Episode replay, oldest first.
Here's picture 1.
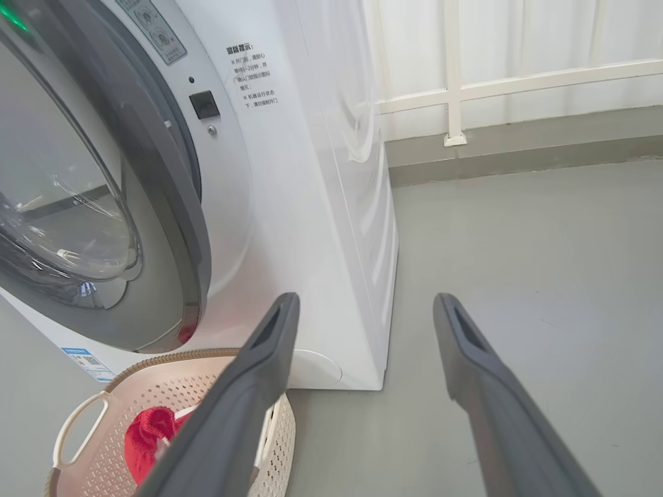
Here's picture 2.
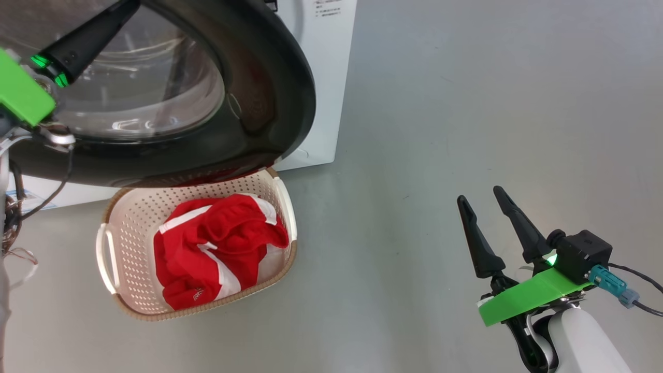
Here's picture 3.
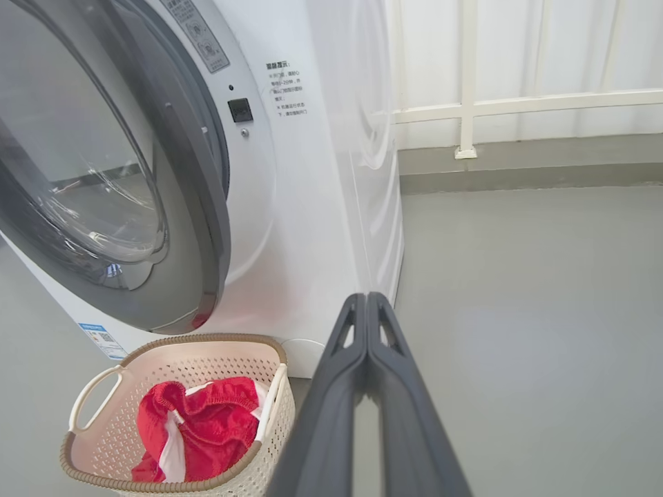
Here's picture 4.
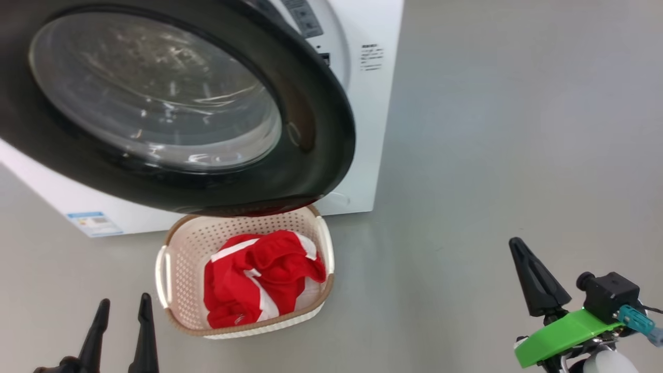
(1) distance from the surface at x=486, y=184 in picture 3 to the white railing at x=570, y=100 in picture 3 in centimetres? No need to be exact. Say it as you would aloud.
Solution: thirty-three centimetres
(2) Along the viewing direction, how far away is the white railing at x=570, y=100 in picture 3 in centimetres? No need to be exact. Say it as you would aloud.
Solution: eighty-nine centimetres
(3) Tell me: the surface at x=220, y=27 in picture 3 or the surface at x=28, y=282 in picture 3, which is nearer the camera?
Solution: the surface at x=220, y=27 in picture 3
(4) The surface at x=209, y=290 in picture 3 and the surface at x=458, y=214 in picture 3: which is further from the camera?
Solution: the surface at x=458, y=214 in picture 3
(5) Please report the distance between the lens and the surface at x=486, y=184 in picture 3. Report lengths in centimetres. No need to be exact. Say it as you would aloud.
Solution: ninety-six centimetres
